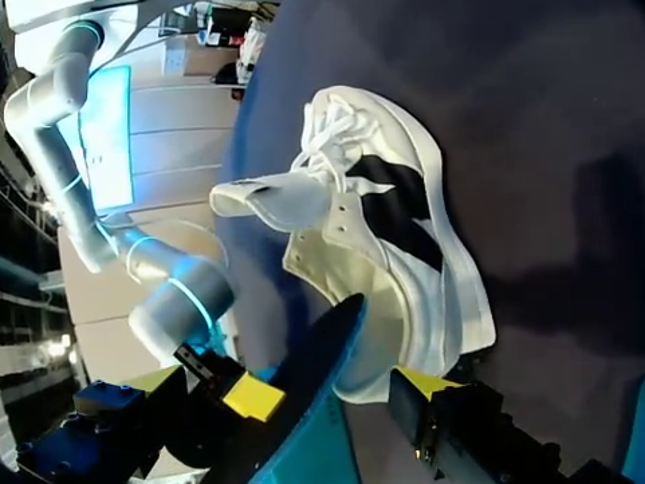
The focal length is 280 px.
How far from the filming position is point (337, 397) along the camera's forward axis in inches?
15.63

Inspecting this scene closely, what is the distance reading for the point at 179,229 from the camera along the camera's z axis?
2048mm

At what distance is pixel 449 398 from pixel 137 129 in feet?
9.313

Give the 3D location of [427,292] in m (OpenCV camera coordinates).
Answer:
(0.066, 0.030, 0.167)

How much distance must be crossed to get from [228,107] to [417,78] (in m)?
2.889

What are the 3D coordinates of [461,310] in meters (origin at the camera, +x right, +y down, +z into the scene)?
(0.101, 0.046, 0.182)

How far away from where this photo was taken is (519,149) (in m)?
0.155

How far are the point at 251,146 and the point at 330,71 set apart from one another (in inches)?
12.58

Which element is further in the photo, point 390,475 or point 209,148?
point 209,148

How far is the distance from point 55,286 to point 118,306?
4.468m

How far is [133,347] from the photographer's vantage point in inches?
70.21

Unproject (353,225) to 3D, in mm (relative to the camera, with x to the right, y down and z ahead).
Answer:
(19, -10, 174)

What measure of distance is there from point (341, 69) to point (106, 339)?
2397 millimetres

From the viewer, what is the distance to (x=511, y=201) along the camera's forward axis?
168mm

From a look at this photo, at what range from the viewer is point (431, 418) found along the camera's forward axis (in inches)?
2.69

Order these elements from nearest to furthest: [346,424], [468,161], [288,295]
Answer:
1. [468,161]
2. [346,424]
3. [288,295]

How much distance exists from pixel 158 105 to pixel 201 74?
664 mm

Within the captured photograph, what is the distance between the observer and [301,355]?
17.0cm

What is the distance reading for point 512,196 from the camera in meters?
0.166

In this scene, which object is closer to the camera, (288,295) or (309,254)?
(309,254)

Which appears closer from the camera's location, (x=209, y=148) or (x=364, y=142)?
(x=364, y=142)

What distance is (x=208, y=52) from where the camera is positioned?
2309 mm

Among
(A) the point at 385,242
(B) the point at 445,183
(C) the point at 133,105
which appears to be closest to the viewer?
(A) the point at 385,242
